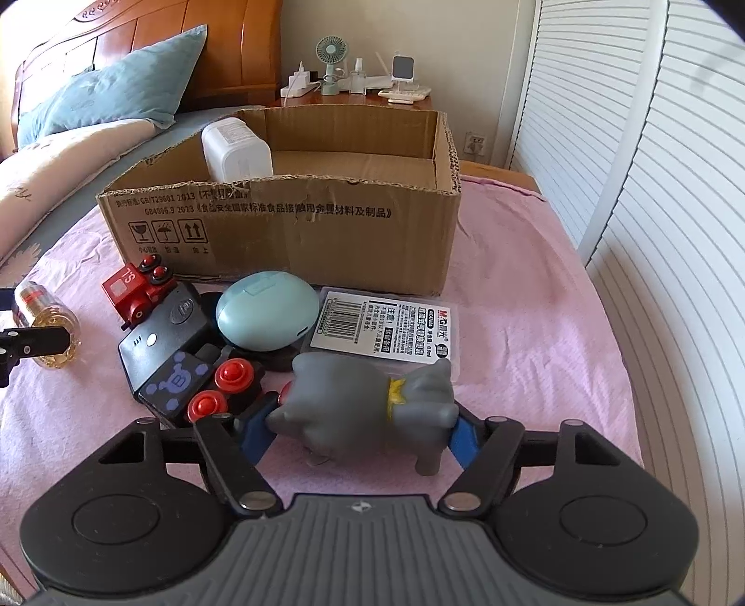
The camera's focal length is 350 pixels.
Shifting the white plastic jar which way, right or left in the camera view, would widen the horizontal gap between it and the labelled flat pack?
A) left
B) right
Answer: A
Would the white plastic jar be in the half of this photo touching the neighbouring image if the neighbour went on the right?
A) no
B) yes
Answer: A
Scanning this photo from bottom to top, which of the white plastic jar or the labelled flat pack do you reach last?
A) the labelled flat pack
B) the white plastic jar
Answer: B
With a depth crop keeping only points farther than some threshold, which of the grey toy animal or the labelled flat pack could be kept while the other is removed?
A) the grey toy animal
B) the labelled flat pack
Answer: B
Compared with the white plastic jar, does the labelled flat pack have more room between it and the photo's top edge?
A) yes
B) no
Answer: A
